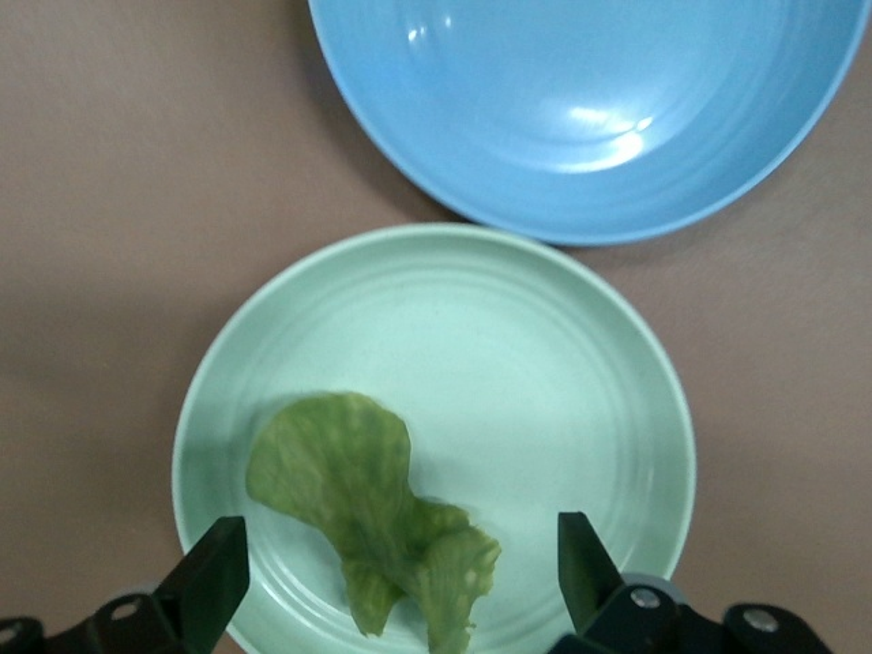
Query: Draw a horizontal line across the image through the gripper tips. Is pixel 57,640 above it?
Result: No
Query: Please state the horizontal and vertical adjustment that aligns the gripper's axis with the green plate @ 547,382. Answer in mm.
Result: Right by 55 millimeters / up by 33 millimeters
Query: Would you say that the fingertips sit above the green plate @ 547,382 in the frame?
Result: No
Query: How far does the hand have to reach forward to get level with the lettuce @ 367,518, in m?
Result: 0.035 meters
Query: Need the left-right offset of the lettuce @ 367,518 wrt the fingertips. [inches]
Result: Left by 0.6 inches
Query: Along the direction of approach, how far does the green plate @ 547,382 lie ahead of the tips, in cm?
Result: 5.2 centimeters
